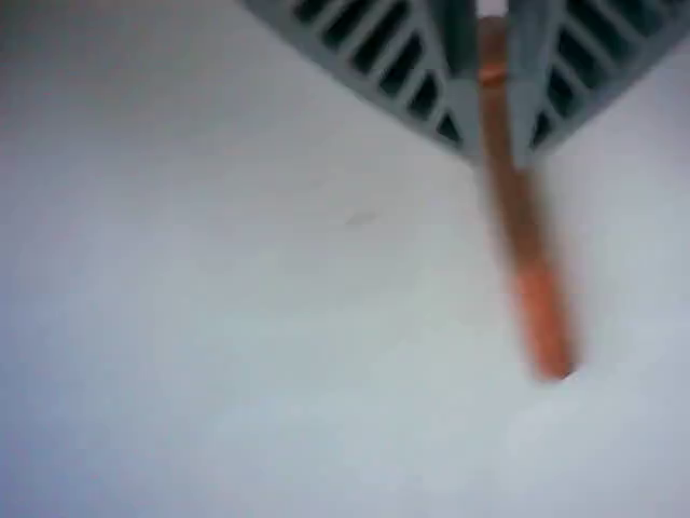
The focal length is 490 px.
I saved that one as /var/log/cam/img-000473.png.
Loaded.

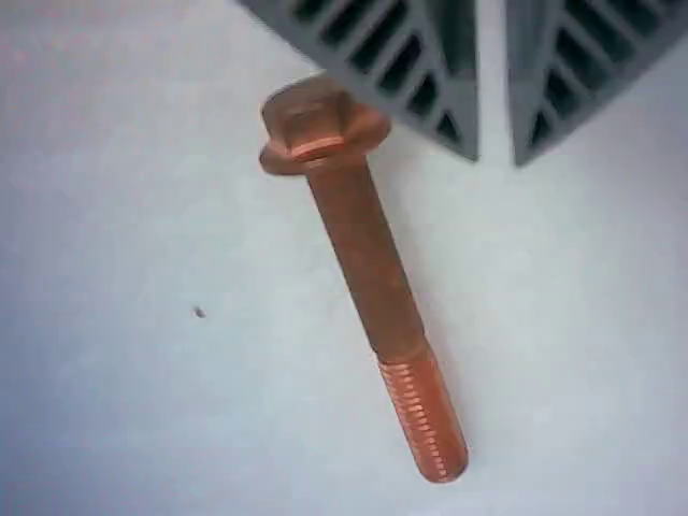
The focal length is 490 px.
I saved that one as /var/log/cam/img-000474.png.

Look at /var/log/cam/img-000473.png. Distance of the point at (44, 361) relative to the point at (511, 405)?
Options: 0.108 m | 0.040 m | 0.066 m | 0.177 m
0.177 m
